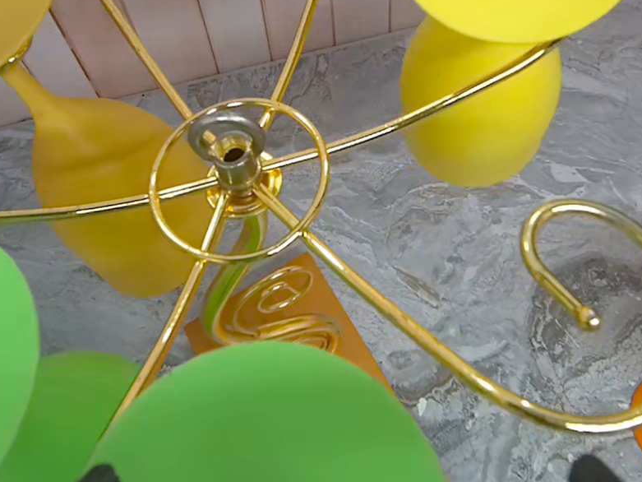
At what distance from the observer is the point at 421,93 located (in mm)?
212

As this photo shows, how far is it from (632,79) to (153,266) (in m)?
0.529

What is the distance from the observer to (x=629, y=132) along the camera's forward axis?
0.535m

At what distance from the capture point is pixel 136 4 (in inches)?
20.62

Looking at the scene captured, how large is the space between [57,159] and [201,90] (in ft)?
1.226

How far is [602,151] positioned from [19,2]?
1.679 feet

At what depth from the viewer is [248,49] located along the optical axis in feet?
1.982

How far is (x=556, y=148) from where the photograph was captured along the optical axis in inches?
21.00

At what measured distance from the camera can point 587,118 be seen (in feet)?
1.788

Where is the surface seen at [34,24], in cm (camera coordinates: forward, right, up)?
(18.6, -9.7, 7.0)

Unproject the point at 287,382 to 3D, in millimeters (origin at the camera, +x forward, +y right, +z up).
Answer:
(121, -7, -27)

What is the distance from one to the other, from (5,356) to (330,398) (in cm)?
7.4

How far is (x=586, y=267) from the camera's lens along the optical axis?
0.484 meters

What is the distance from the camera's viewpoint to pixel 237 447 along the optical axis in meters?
0.117
